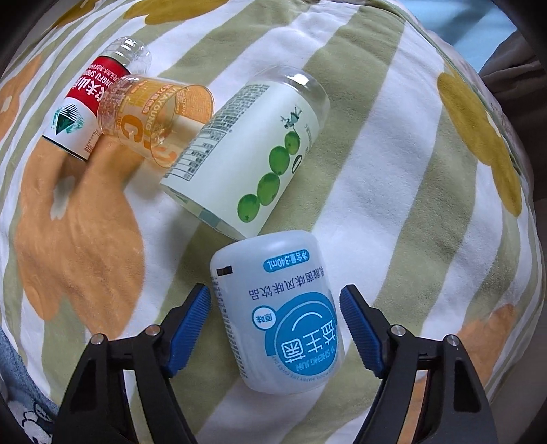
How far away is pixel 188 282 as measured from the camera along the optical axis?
5.32 inches

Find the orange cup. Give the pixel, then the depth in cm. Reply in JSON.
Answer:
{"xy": [153, 116], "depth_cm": 9.1}

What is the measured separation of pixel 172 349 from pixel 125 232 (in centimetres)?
11.2

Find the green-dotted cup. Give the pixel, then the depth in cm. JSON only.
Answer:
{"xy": [253, 164], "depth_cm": 9.6}

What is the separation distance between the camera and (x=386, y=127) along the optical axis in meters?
0.153

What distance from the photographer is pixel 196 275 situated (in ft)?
0.448

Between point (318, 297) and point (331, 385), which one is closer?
point (318, 297)

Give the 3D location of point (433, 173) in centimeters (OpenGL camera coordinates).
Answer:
(15.0, 5.6, -15.3)

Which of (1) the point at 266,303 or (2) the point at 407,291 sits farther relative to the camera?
(2) the point at 407,291

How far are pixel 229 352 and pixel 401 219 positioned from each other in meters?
0.173

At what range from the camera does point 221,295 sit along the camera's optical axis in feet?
0.314

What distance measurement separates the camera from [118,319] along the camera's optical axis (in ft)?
0.399

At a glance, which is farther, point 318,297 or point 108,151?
point 108,151

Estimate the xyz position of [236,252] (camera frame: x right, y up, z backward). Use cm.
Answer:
(-1.7, -0.9, -8.9)

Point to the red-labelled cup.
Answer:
(92, 102)

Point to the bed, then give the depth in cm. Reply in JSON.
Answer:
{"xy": [393, 191], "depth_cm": 15.5}

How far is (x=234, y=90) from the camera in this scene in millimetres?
154

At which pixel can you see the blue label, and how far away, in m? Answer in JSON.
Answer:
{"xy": [277, 317], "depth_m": 0.084}

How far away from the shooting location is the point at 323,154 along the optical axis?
155mm

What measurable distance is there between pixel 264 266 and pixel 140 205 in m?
0.113

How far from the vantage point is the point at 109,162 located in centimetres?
13.4

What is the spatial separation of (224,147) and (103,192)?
128mm
